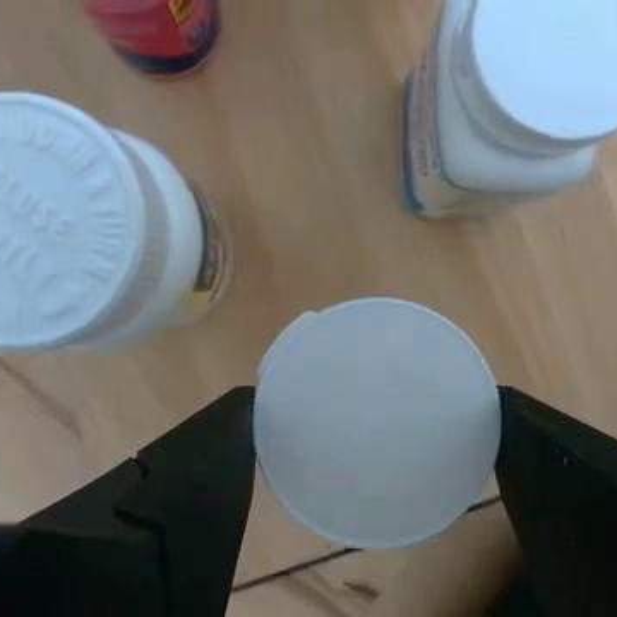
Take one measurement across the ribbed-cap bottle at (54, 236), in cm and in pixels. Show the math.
True size ~ 4.1 cm
Endpoints: (54, 100), (54, 348)
Size in the image = 348 - 100 = 248 px
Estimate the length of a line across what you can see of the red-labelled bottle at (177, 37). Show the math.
True size ~ 3.5 cm
Endpoints: (105, 37), (216, 37)
Size in the image = 216 - 105 = 111 px
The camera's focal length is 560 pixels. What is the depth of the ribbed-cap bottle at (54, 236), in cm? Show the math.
Depth = focal length * true size / size in the image = 560 * 4.1 / 248 = 9.3 cm
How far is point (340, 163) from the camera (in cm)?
18.6
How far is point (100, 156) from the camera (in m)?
0.092
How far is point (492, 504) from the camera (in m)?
0.233
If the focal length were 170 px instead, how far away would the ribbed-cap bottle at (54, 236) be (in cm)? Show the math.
Depth = focal length * true size / size in the image = 170 * 4.1 / 248 = 2.8 cm
